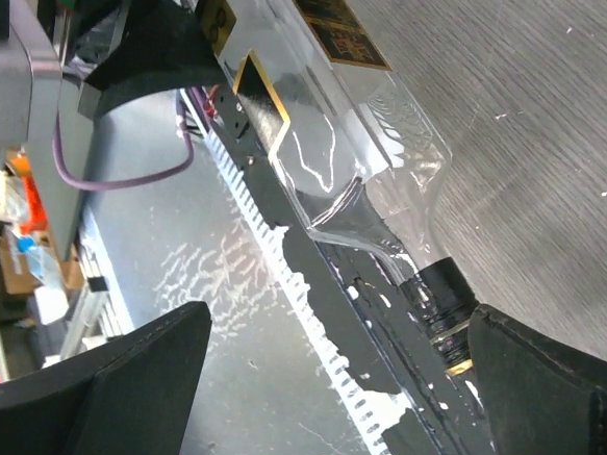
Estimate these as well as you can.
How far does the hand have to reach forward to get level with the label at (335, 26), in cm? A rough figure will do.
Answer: 14 centimetres
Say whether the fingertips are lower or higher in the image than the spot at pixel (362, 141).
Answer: lower
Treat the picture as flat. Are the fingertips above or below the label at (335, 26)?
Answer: below
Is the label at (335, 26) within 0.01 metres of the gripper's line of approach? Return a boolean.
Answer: false
